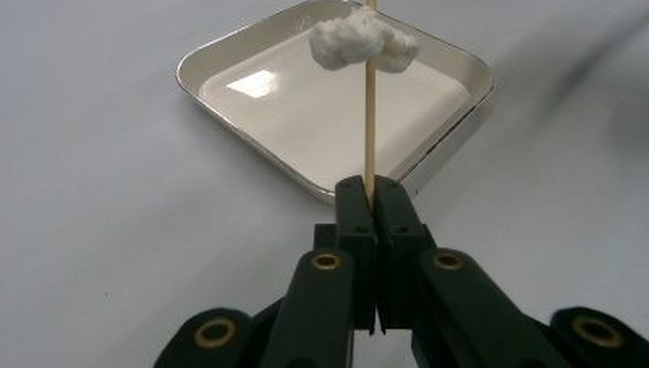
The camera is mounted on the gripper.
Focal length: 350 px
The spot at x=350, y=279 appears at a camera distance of 2.6 in.
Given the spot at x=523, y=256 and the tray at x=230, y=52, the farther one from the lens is the tray at x=230, y=52.
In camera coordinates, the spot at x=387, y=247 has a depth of 3.1 in.
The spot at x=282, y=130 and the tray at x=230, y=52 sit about 2.9 in from each other.
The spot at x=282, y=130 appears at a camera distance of 7.8 in.
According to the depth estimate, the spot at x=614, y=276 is 6.0 in from the camera.
